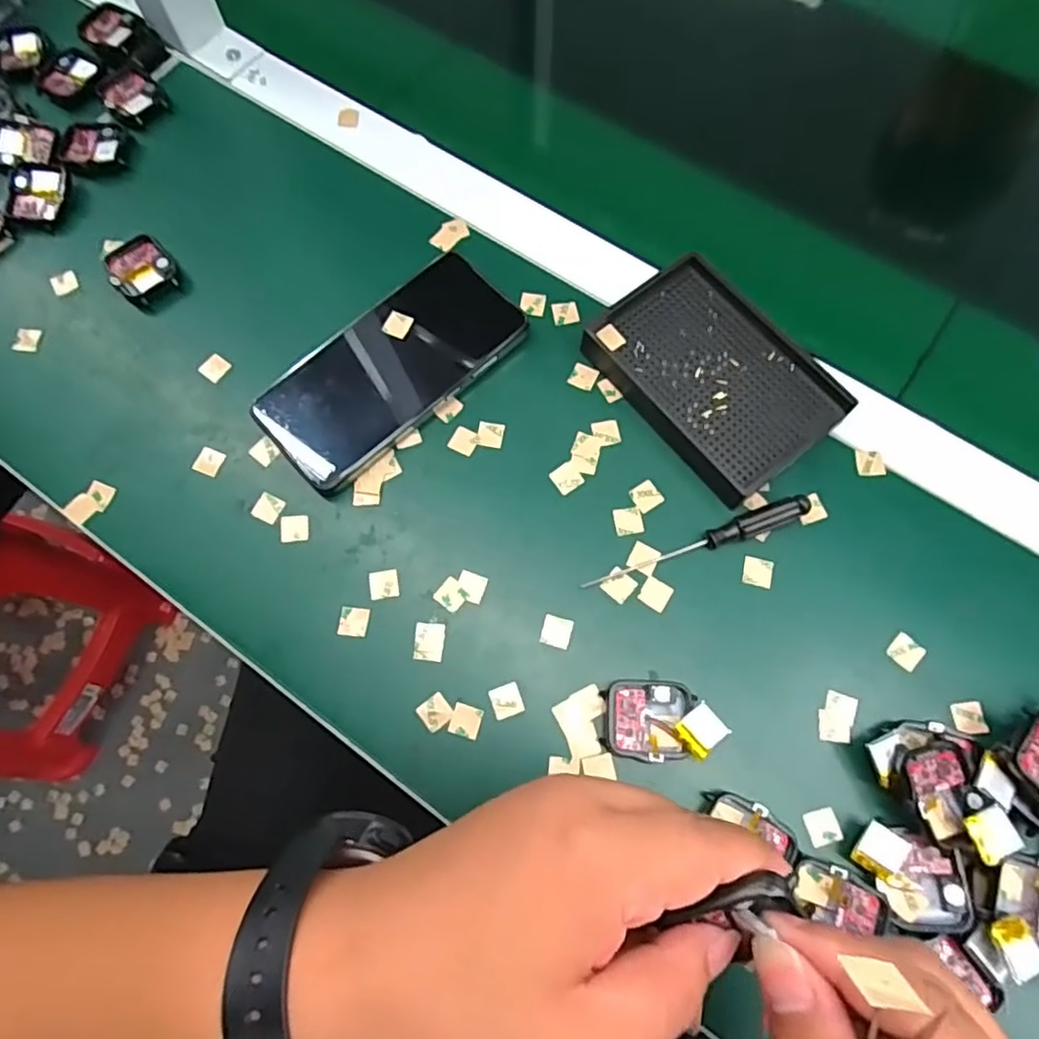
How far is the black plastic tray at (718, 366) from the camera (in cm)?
38.3
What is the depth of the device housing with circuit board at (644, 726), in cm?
32.9
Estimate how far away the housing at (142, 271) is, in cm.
41.4
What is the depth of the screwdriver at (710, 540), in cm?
35.4
